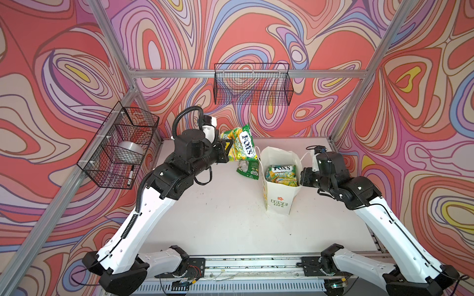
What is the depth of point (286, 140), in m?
1.239
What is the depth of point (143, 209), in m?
0.396
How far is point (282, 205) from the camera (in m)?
0.806
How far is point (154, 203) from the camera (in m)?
0.396
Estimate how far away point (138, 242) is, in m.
0.395
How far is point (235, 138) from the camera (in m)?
0.623
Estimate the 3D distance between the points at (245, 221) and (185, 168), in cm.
54.5
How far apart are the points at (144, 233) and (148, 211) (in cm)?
5.3
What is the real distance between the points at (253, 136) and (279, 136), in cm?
18.0
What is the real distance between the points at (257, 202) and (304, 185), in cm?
36.7
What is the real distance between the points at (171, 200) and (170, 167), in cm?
7.8
